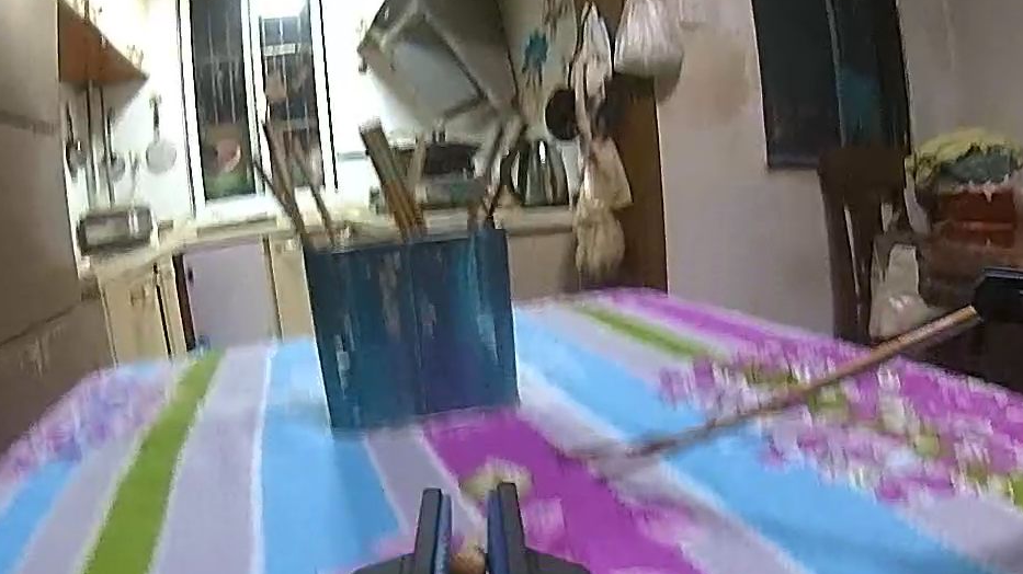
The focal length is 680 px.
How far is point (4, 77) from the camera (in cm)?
80.9
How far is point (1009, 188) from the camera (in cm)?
154.0
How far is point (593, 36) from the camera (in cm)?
152.8
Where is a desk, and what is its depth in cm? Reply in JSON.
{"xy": [961, 557], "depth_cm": 23.3}
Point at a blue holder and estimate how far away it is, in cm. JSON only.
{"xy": [416, 337], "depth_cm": 47.9}
